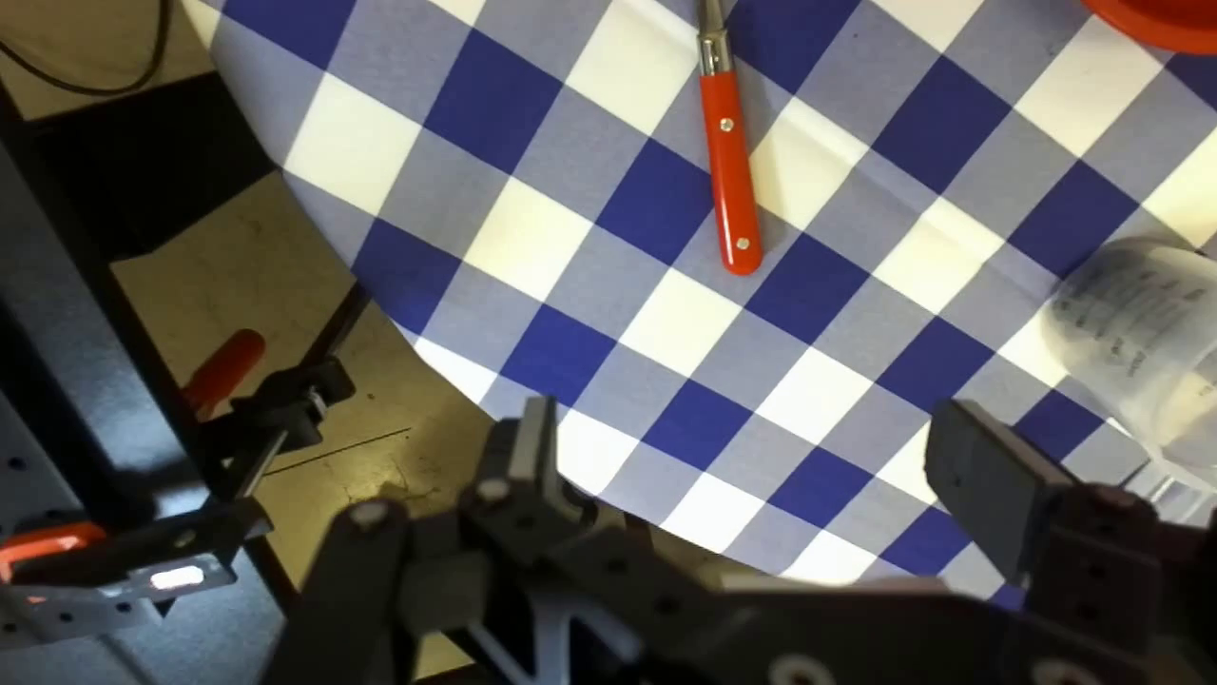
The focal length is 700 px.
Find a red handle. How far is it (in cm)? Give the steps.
Pixel: (742, 250)
Opposite edges: (714, 74), (745, 274)
Apparent size = √((745 − 714)² + (274 − 74)²) = 202 px
Physical size ≈ 8.7 cm
Distance = focal length × physical size / apparent size = 700 × 8.7 / 202 = 30.1 cm
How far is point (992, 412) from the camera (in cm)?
37.4
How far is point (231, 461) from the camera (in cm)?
30.4
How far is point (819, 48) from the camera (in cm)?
28.2
